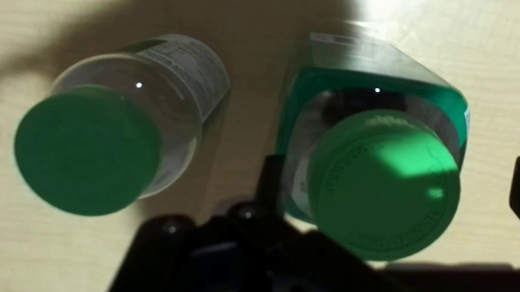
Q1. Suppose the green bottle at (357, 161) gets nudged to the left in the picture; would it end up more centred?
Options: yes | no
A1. yes

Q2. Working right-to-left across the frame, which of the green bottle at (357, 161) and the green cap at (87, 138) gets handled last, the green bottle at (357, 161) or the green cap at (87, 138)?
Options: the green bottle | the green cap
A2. the green cap

